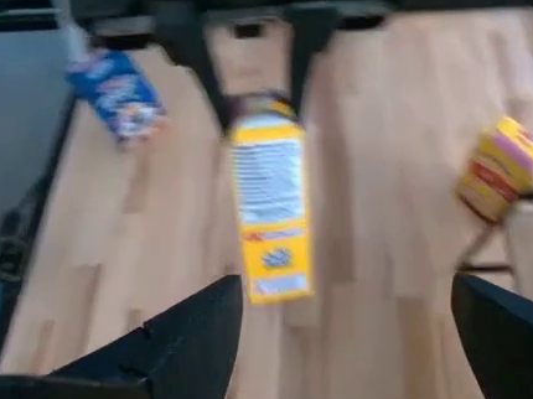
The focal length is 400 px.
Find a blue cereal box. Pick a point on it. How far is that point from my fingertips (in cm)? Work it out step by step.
Where the fingertips would meet: pixel (352, 289), depth ≈ 10.9 cm
Blue cereal box: pixel (109, 82), depth ≈ 47.7 cm
Forward = object depth - fingertip depth = 47.7 - 10.9 = 36.8 cm
Right of the fingertips ≈ -25.4 cm
Down from the fingertips ≈ -18.4 cm
Distance = √(forward² + right² + down²) = √(36.8² + (-25.4)² + (-18.4)²) = 48.4 cm
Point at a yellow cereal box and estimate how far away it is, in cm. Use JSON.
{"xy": [511, 162], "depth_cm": 39.5}
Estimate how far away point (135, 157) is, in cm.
55.9
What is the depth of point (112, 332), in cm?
45.7
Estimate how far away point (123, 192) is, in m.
0.535
